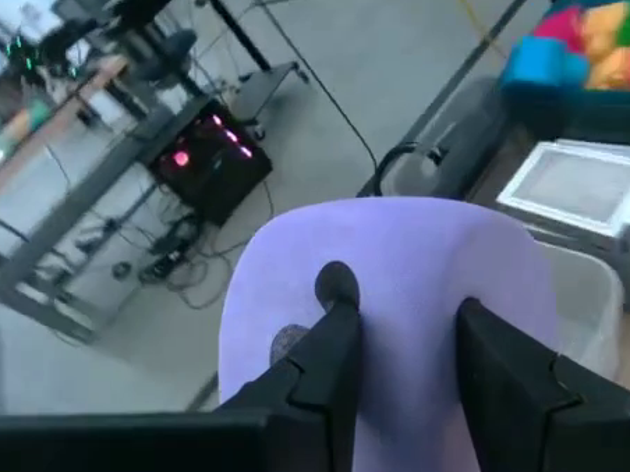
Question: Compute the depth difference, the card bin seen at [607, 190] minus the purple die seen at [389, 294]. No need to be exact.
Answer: About 0.2 m.

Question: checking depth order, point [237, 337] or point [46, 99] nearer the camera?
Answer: Point [237, 337].

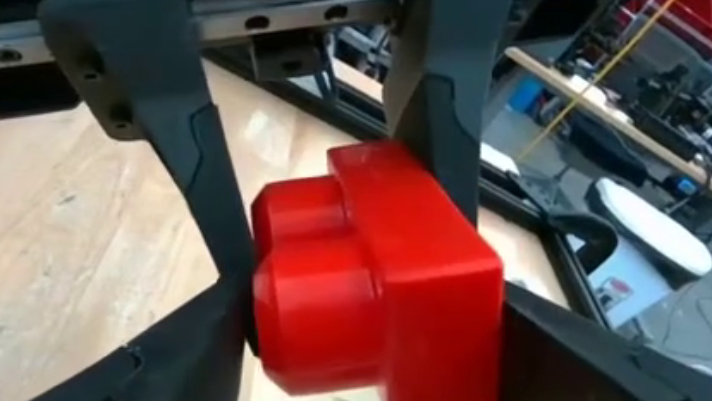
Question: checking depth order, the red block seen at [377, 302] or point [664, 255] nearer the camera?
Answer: The red block seen at [377, 302].

